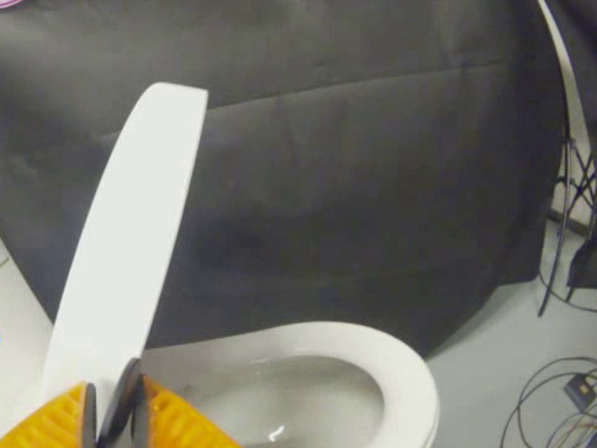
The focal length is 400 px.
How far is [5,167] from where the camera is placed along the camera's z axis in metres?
0.446

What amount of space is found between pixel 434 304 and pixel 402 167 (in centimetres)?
30.5

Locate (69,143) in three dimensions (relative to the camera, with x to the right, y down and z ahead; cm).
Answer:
(-29.0, -12.6, 45.8)

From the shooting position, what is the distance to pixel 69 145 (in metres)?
0.458

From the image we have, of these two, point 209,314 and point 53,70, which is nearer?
point 53,70

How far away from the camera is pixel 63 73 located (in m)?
0.415

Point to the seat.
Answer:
(399, 398)

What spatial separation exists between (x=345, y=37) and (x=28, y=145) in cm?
45.8

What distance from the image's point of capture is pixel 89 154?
18.54 inches

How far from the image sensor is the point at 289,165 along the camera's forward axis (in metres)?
0.536

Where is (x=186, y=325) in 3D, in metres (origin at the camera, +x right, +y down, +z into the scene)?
(-0.173, 0.189, 0.621)

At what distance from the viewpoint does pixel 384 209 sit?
0.598 m

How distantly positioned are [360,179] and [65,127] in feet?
1.337

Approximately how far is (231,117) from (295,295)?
32.1 cm

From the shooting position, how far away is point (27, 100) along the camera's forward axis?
1.367 ft

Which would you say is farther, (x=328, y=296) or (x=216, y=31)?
(x=328, y=296)

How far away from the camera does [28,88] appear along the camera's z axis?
1.345 feet
